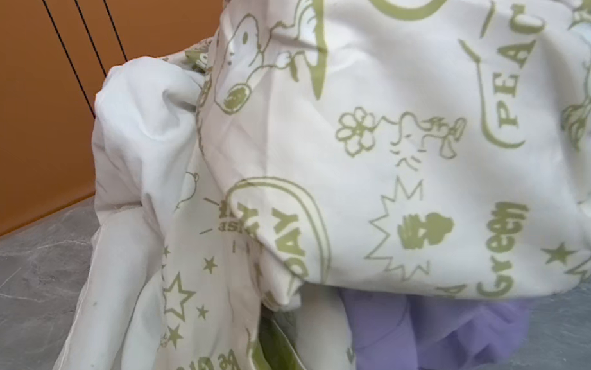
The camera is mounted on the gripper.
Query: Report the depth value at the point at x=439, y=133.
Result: Around 0.131 metres.
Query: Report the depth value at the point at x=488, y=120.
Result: Around 0.131 metres.
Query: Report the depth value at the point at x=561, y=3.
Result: Around 0.134 metres.
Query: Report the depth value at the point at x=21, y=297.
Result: Around 0.467 metres.
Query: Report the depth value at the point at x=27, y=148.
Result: Around 0.565 metres.
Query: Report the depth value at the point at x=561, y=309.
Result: Around 0.385 metres.
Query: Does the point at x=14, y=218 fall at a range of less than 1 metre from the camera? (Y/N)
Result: Y.
